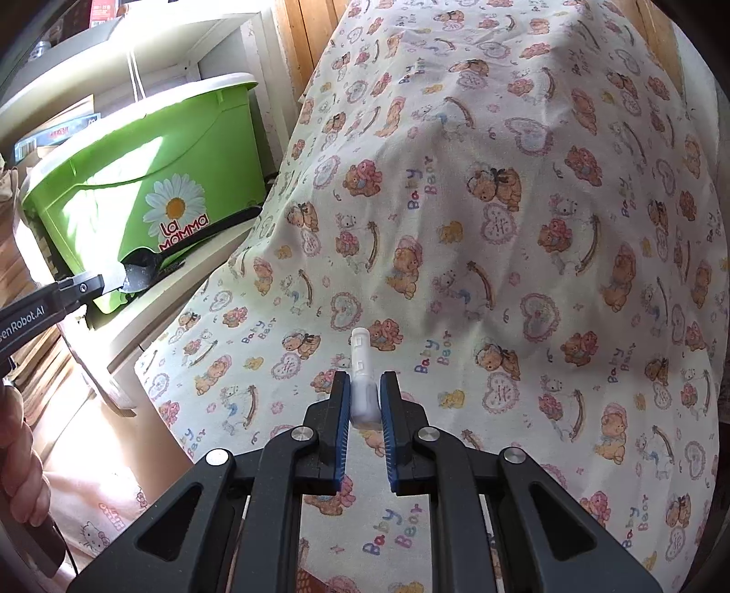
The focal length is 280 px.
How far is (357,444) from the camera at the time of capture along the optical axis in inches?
6.54

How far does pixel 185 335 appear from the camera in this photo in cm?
27.4

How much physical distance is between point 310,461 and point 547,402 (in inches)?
6.57

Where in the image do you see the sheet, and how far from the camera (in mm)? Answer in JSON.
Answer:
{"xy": [502, 205], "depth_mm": 160}

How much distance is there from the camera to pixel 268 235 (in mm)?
318

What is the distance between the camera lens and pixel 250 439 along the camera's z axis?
17.6cm

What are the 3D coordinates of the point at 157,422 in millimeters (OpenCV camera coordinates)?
(-354, 197, 352)

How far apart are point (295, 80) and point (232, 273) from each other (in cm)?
39.9

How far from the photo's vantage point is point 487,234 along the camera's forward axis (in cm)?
17.5

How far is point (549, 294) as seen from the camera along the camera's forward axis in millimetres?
167

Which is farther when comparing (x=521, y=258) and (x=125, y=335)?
(x=125, y=335)

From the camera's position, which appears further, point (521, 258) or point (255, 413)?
point (255, 413)

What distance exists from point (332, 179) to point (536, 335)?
20.2cm

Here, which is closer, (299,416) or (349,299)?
(299,416)

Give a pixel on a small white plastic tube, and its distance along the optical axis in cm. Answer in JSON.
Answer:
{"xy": [362, 365], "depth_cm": 12.2}

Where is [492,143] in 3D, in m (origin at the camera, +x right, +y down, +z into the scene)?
(0.083, -0.106, 0.144)

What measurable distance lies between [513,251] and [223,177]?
46.0cm

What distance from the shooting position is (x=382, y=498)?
0.446 feet

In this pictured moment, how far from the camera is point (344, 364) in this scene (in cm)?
21.9
